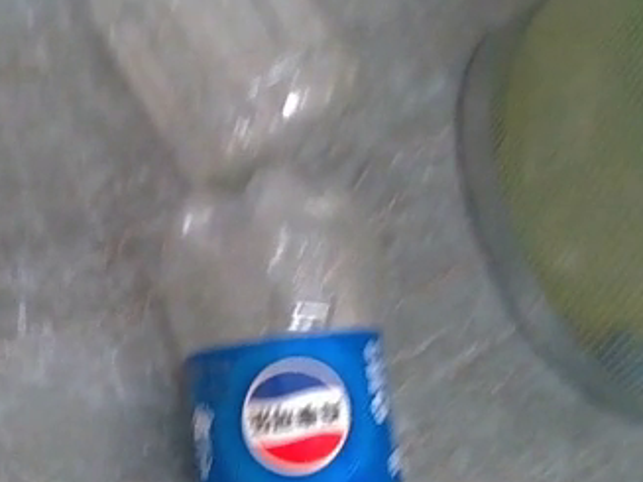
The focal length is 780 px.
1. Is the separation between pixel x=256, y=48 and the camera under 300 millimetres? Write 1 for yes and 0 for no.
1
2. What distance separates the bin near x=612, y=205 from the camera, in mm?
292 millimetres
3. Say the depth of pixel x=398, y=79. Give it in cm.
33.9 centimetres
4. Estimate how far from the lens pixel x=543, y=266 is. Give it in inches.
12.5 inches
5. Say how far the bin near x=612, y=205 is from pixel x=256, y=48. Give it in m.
0.148 metres
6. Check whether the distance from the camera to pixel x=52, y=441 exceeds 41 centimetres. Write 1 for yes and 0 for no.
0
